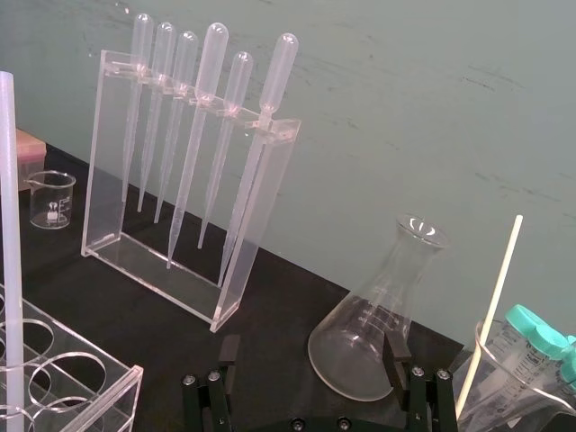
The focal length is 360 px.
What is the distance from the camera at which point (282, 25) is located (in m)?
0.613

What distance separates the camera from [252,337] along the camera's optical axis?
0.320m

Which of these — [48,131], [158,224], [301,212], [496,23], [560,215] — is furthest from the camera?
[48,131]

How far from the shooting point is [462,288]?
64.6cm

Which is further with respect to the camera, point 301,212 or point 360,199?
point 301,212

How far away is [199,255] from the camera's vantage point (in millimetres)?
403

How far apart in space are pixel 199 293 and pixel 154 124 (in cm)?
15.9

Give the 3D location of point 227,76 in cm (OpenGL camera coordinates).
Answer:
(-12.3, 27.9, -67.5)

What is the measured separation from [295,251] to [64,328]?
0.573m

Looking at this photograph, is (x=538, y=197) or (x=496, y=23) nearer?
(x=496, y=23)

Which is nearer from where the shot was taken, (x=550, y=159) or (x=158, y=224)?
(x=158, y=224)

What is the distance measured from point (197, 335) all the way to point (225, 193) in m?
0.452

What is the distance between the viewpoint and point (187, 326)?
306 millimetres

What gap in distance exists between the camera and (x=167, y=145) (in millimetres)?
281

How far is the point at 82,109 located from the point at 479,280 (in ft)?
3.016

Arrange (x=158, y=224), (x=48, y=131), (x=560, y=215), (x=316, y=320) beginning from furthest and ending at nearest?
1. (x=48, y=131)
2. (x=560, y=215)
3. (x=158, y=224)
4. (x=316, y=320)

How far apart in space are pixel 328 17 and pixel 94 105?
1.842ft

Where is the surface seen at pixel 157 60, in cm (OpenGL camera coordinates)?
(-10.1, 12.1, -26.5)

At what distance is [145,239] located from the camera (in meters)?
0.395

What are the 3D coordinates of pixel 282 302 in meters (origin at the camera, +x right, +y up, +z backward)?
(-0.010, -0.086, -0.375)

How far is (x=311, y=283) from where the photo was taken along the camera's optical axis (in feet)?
1.391

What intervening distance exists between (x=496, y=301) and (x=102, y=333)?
0.314m

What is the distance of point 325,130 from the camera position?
0.645 m
